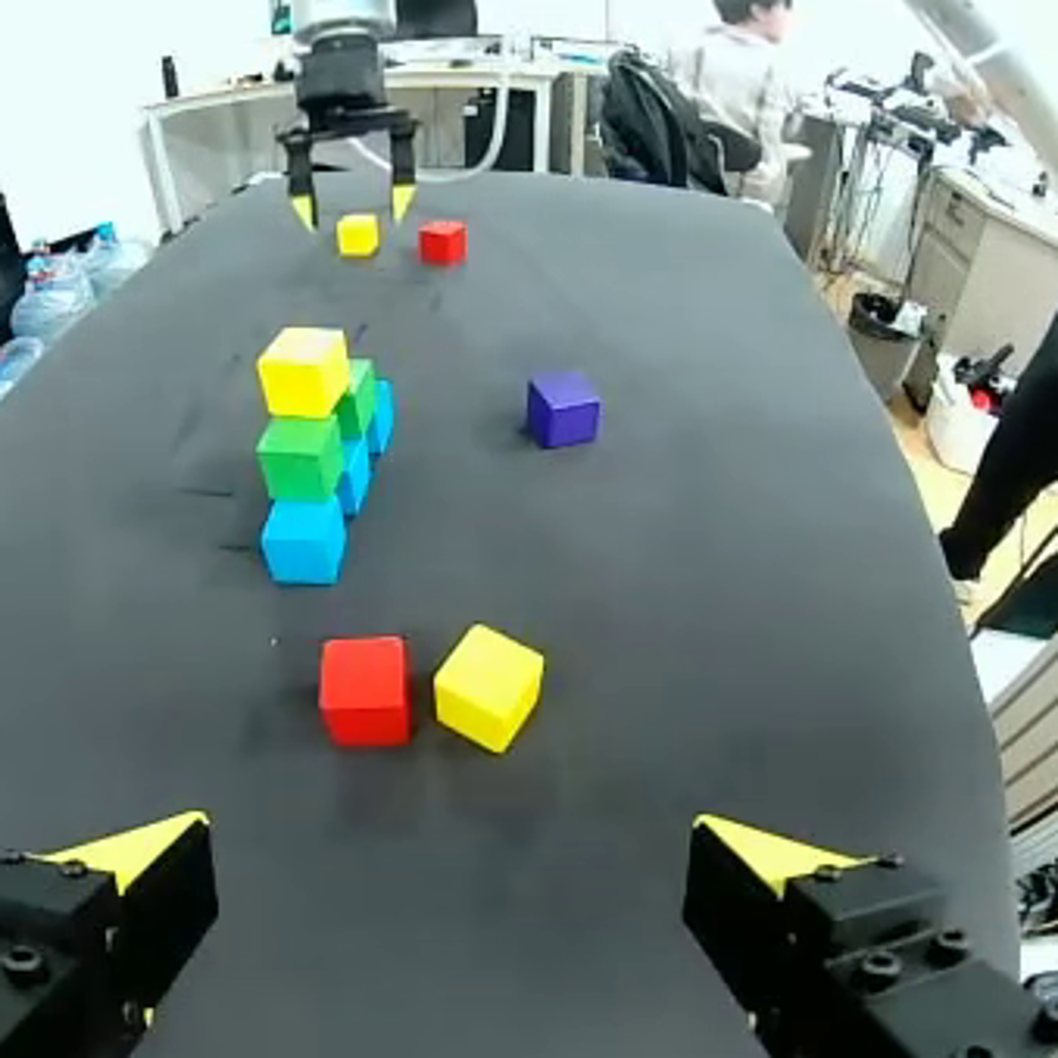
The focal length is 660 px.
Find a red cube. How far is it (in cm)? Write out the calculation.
Location: (366, 694)
Edge pixels: (365, 641), (365, 744)
Apparent size = 744 - 641 = 103 px
Actual size ≈ 4.0 cm
Distance from the camera = focal length · actual size / apparent size = 660 · 4.0 / 103 = 25.6 cm
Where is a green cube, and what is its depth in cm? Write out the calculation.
Location: (298, 447)
Edge pixels: (299, 419), (299, 497)
Apparent size = 497 - 419 = 78 px
Actual size ≈ 3.5 cm
Distance from the camera = focal length · actual size / apparent size = 660 · 3.5 / 78 = 29.6 cm
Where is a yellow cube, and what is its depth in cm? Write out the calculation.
Location: (485, 688)
Edge pixels: (462, 731), (512, 641)
Apparent size = √((512 - 462)² + (731 - 641)²) = 103 px
Actual size ≈ 3.9 cm
Distance from the camera = focal length · actual size / apparent size = 660 · 3.9 / 103 = 25.0 cm
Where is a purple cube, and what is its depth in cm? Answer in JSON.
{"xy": [560, 397], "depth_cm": 34.4}
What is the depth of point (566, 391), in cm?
34.8
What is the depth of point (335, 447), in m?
0.292
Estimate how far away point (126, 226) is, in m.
2.337
